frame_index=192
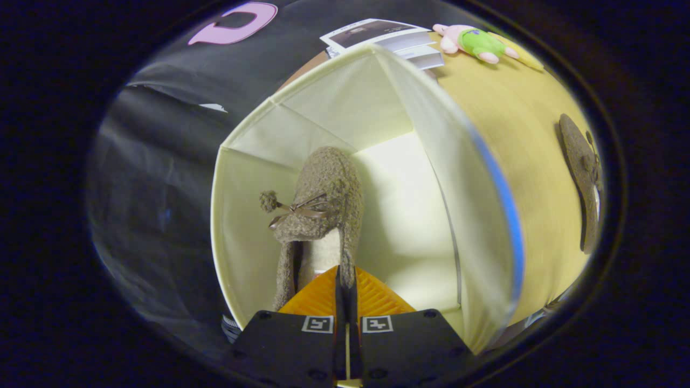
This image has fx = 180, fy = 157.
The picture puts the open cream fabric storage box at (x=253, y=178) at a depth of 18cm.
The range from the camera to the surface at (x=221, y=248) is 13cm.
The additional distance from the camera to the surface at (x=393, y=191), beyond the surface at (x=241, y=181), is 4cm.
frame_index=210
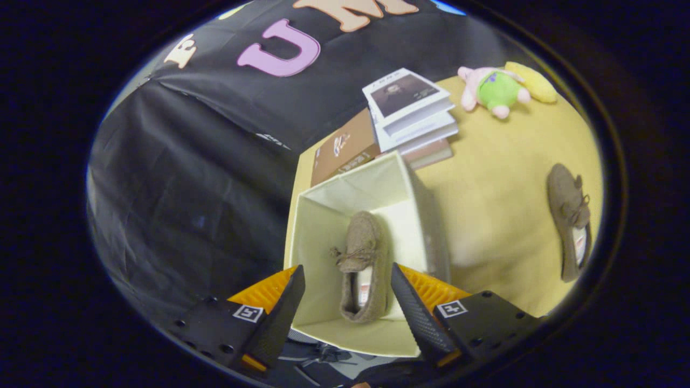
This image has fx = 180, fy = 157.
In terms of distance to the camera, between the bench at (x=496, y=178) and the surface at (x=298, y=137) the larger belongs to the surface at (x=298, y=137).
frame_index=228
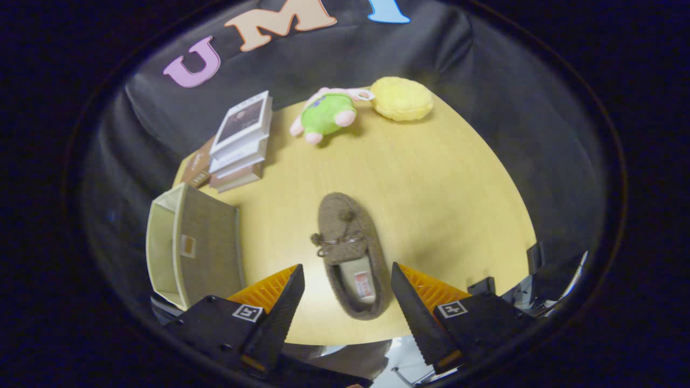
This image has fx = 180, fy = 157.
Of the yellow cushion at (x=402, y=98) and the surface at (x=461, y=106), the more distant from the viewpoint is the surface at (x=461, y=106).
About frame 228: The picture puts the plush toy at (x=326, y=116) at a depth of 35cm.
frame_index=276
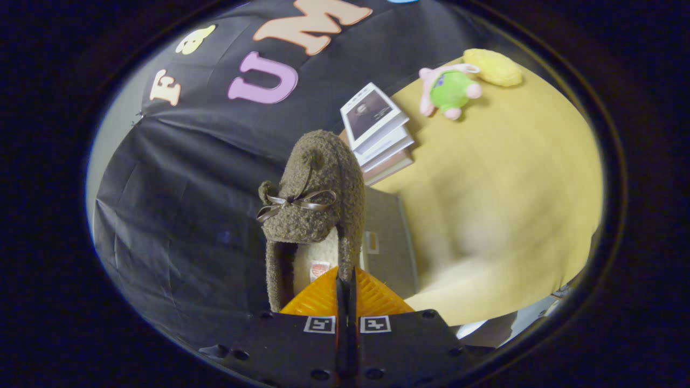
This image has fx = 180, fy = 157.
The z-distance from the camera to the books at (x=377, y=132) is 40cm.
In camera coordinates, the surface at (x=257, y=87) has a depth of 57cm.
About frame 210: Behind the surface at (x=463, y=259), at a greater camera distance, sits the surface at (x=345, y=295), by 4cm.
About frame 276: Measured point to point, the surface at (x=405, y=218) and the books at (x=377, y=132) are 25cm apart.
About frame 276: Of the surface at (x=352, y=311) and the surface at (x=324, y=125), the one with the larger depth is the surface at (x=324, y=125).
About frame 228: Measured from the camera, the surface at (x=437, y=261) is 26cm away.
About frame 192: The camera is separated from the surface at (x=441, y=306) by 15cm.
